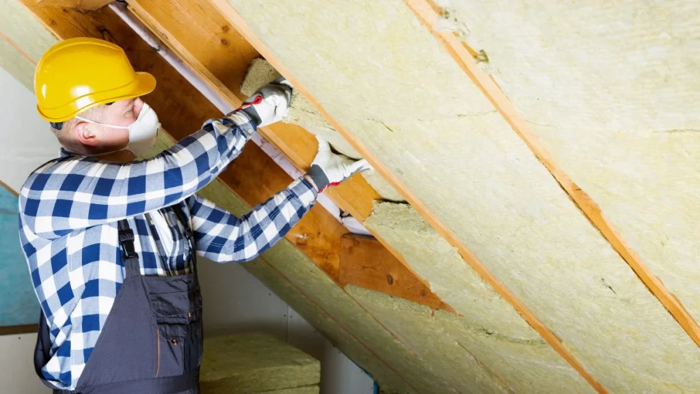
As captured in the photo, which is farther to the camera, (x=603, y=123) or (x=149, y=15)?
(x=149, y=15)

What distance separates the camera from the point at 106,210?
4.85 feet

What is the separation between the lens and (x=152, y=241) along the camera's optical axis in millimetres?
1692

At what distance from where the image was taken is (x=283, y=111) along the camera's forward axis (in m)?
1.78

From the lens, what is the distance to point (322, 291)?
10.1 ft

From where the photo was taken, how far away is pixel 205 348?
127 inches

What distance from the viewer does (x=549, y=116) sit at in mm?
1094

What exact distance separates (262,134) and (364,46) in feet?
3.35

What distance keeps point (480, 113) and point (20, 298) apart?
2.74m

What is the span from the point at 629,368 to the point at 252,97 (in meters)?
1.33

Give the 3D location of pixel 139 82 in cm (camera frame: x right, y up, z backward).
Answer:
(-58, 32, -172)

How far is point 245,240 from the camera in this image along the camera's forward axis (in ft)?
6.55

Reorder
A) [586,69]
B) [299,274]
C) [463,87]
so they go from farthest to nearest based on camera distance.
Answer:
[299,274] > [463,87] > [586,69]

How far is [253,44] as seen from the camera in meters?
1.53

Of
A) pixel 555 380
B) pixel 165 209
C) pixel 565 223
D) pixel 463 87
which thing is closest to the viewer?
pixel 463 87

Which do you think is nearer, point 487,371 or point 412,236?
point 412,236

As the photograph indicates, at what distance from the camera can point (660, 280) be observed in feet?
4.41

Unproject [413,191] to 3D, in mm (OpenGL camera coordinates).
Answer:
(176, 15, -1734)

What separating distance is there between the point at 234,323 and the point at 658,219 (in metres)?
2.96

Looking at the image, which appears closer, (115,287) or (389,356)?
(115,287)

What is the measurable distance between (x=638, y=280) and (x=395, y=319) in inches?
58.5

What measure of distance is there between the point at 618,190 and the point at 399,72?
48cm

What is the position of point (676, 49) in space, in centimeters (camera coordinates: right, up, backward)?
(43, 20, -82)
